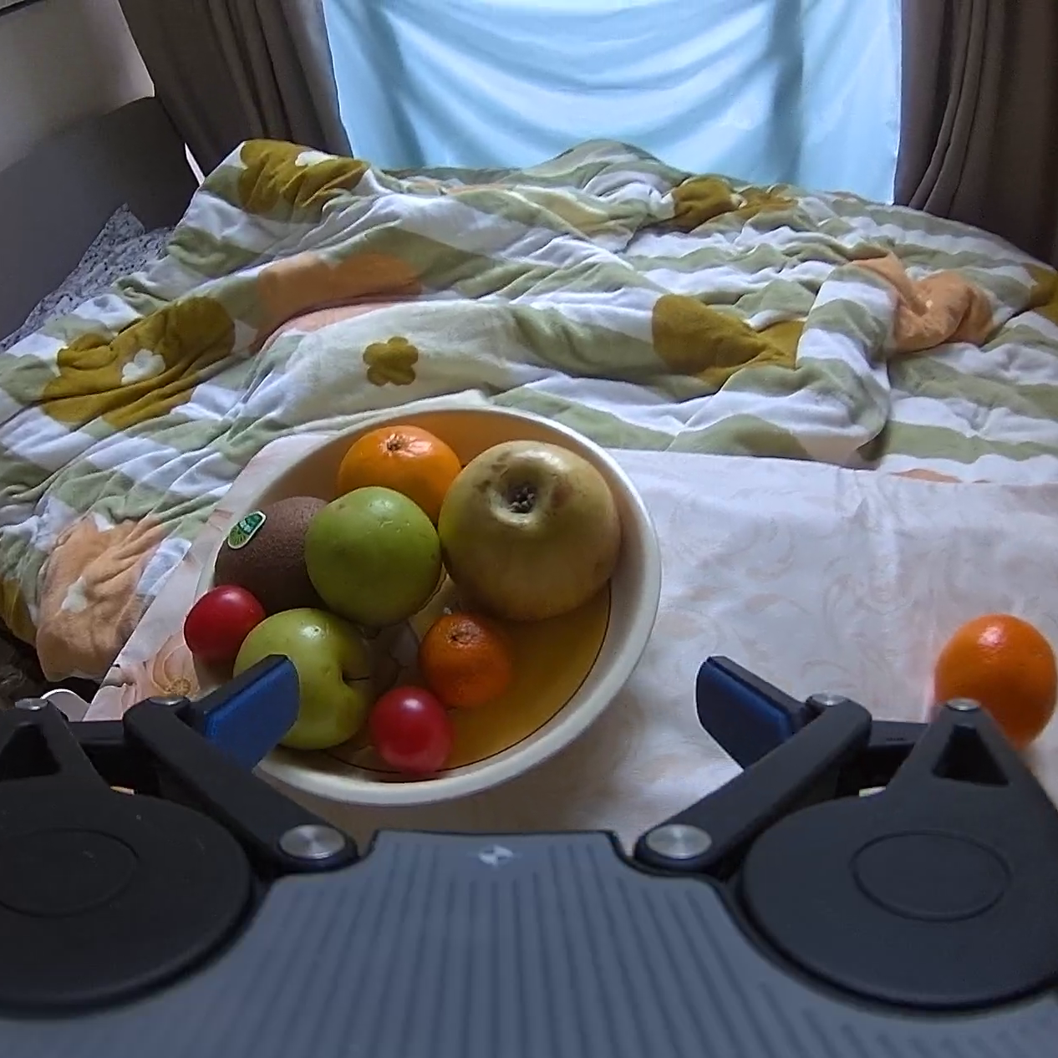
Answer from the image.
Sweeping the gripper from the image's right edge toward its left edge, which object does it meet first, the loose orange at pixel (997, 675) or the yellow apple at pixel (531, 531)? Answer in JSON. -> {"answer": "the loose orange"}
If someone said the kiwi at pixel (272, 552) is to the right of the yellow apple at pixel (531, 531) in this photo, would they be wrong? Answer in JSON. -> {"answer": "yes"}
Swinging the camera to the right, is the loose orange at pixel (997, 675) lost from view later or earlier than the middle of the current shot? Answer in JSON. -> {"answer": "later"}
